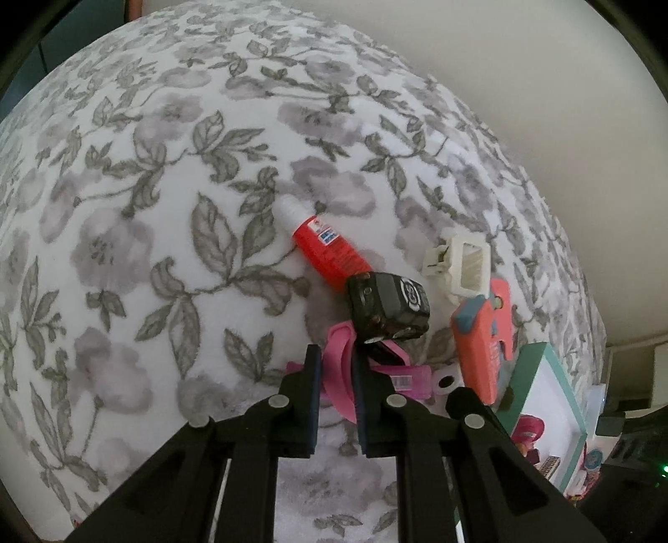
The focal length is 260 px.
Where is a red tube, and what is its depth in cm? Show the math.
Position in the image: (328, 251)
Edge pixels: (303, 253), (331, 227)
Size in the image = √((331 - 303)² + (253 - 227)²) = 38 px
Physical size ≈ 2.3 cm
Distance = focal length · physical size / size in the image = 260 · 2.3 / 38 = 15.7 cm
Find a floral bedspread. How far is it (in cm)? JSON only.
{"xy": [156, 298], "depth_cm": 12.4}
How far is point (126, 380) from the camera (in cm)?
10.7
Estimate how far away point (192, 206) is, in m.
0.14
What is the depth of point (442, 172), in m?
0.22
